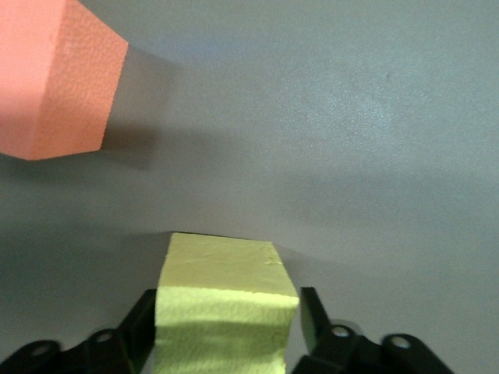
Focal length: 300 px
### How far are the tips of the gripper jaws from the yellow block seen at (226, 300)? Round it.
0.05 m

